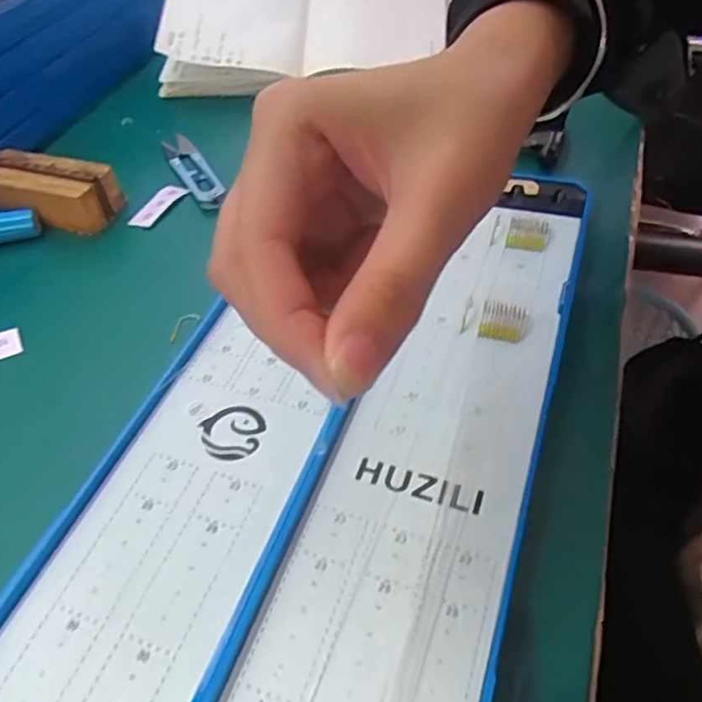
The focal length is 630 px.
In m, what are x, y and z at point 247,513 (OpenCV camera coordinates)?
(-0.043, 0.067, 0.263)

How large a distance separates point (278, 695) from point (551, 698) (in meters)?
0.091

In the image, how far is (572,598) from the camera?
23.8 centimetres

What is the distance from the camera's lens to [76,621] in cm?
23.7

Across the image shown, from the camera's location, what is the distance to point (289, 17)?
0.529 m

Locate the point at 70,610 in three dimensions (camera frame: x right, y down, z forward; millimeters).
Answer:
(-106, 97, 239)

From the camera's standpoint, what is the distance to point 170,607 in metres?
0.239

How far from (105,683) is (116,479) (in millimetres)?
82

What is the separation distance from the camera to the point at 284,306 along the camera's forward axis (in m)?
0.149

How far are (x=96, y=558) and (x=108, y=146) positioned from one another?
0.370 meters

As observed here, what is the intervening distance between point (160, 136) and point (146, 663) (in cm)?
42.0

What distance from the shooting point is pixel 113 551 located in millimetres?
255

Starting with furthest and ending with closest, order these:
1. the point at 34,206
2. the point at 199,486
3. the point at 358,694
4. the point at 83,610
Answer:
the point at 34,206
the point at 199,486
the point at 83,610
the point at 358,694

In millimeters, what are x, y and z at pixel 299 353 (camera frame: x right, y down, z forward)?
(-12, 0, 148)

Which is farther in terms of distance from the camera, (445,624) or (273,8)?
(273,8)

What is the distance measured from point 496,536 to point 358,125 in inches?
6.46

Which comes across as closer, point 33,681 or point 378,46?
point 33,681

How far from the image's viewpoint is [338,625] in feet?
0.755

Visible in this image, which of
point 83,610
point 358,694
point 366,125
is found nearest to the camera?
point 366,125

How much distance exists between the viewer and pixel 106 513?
266 mm

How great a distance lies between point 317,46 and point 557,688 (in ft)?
1.561

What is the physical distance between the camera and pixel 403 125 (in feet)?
0.551

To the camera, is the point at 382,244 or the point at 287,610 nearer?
the point at 382,244
